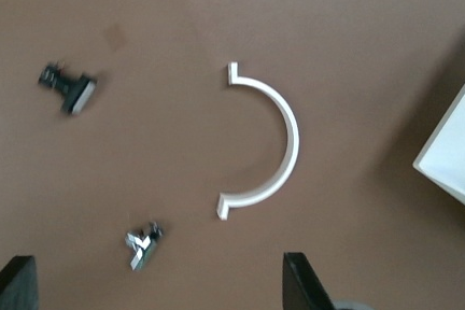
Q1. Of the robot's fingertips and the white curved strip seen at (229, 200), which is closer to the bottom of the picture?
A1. the robot's fingertips

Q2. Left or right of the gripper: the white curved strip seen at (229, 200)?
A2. right

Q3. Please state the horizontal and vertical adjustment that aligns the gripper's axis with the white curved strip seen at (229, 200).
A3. right by 62 mm; down by 89 mm

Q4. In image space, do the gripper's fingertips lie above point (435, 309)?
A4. yes

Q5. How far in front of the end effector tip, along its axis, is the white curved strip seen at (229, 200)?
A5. around 356 mm

